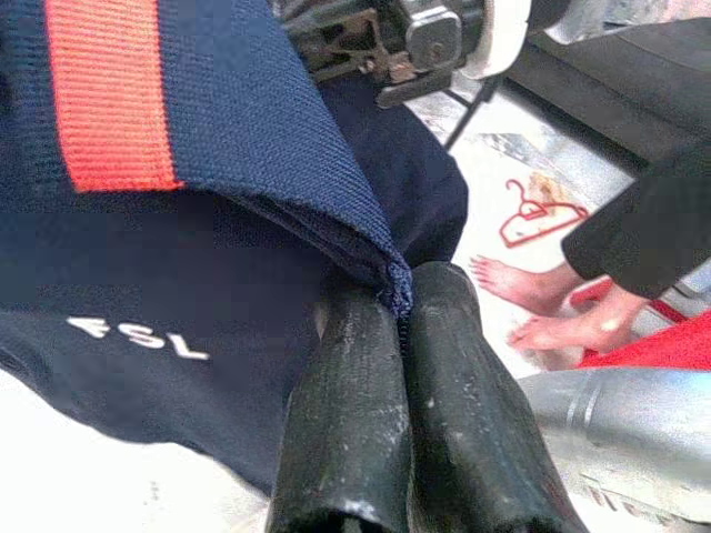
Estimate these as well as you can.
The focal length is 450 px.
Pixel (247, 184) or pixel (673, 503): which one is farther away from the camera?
pixel (673, 503)
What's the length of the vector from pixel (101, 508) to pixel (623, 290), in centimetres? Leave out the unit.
91.4
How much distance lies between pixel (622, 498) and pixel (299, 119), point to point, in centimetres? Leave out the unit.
30.0
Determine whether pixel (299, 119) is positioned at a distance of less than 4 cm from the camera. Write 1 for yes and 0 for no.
0
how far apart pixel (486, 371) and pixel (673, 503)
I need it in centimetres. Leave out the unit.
25.7
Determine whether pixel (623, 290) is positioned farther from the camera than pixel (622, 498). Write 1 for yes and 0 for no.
1
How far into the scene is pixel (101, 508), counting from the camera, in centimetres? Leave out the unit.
62.5
